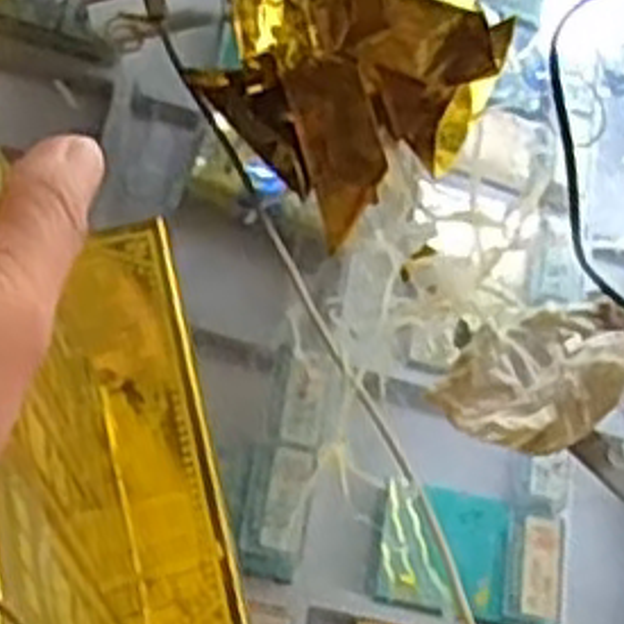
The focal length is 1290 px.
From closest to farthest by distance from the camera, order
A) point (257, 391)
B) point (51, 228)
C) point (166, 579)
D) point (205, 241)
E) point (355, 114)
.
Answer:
point (51, 228) < point (166, 579) < point (355, 114) < point (257, 391) < point (205, 241)

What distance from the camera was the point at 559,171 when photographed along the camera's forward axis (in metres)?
0.780

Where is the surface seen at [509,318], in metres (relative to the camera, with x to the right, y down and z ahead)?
(0.085, 0.003, 0.556)

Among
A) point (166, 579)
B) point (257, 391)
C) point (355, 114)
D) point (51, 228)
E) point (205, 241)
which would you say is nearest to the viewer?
point (51, 228)

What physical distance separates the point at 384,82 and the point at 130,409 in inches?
7.82

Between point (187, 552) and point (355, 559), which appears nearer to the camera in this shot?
point (187, 552)

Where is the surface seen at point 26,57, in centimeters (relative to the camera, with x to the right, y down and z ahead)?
(-15.3, -13.6, 71.5)

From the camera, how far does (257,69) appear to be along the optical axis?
592 millimetres

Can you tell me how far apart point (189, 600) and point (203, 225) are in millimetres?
280

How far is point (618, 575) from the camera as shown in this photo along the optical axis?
68.2 centimetres

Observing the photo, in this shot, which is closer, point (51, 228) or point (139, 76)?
point (51, 228)

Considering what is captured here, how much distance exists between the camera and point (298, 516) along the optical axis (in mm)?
638

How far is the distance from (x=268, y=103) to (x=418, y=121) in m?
0.071

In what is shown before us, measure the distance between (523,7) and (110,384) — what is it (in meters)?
0.461

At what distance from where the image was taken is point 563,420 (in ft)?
1.687

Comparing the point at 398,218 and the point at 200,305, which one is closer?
the point at 398,218

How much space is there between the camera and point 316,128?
22.91 inches

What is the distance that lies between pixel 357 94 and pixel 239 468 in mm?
190

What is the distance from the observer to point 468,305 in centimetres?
56.4

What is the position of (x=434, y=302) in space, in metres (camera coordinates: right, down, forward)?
(0.054, -0.004, 0.571)

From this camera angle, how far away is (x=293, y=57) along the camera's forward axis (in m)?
0.579

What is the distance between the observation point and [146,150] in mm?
715

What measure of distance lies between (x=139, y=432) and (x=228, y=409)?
0.127m
